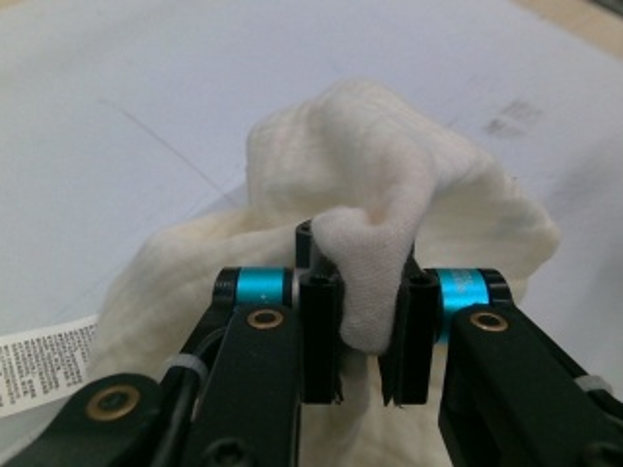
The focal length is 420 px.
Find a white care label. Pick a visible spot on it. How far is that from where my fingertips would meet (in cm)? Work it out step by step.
Where the fingertips would meet: pixel (345, 261), depth ≈ 11.4 cm
White care label: pixel (16, 372), depth ≈ 16.3 cm
Ahead = object depth − fingertip depth = 16.3 − 11.4 = 4.9 cm
Right of the fingertips ≈ -12.4 cm
Down from the fingertips ≈ 4.7 cm
Straight-line distance = √(ahead² + right² + down²) = √(4.9² + (-12.4)² + 4.7²) = 14.1 cm
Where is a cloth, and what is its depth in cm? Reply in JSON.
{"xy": [357, 168], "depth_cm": 10.9}
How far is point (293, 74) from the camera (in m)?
0.28
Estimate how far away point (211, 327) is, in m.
0.08
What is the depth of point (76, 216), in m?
0.20
